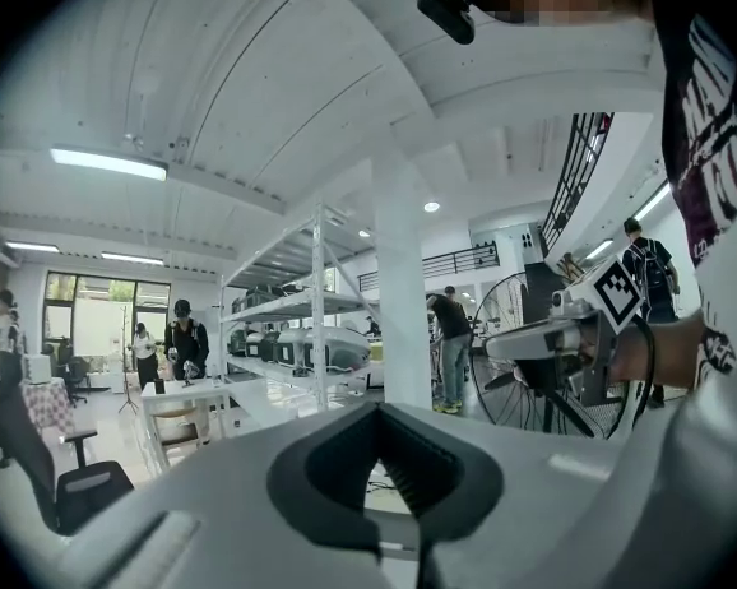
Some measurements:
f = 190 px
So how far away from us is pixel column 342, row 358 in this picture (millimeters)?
About 972 millimeters from the camera.

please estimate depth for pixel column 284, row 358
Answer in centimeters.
121.9 centimeters from the camera.

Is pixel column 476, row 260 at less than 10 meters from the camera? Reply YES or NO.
YES.

